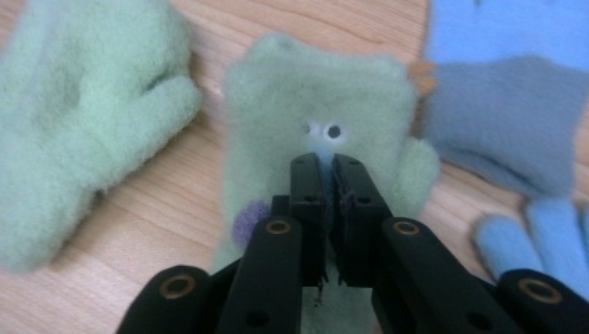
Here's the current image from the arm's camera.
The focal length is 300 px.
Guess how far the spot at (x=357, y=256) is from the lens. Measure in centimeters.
7.5 cm
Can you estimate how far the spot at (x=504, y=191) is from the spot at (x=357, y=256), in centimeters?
8.5 cm
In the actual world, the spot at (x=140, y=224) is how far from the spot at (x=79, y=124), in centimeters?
4.3 cm
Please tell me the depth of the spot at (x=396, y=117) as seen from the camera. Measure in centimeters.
8.9 cm
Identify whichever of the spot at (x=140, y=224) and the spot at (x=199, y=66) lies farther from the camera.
the spot at (x=199, y=66)
